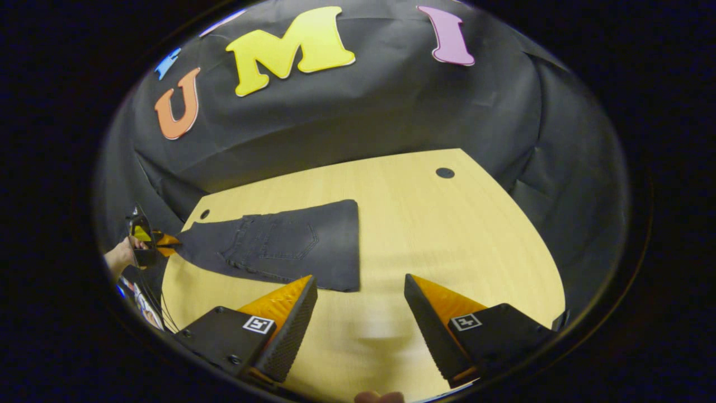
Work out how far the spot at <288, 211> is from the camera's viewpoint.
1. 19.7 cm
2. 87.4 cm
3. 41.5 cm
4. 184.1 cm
3
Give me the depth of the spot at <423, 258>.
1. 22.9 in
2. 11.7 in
2
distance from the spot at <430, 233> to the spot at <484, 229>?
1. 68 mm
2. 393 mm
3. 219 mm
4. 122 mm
4
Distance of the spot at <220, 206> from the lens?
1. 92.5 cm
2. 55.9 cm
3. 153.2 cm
2
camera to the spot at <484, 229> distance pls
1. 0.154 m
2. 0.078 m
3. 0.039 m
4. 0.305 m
4
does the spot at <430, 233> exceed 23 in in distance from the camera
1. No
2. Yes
1
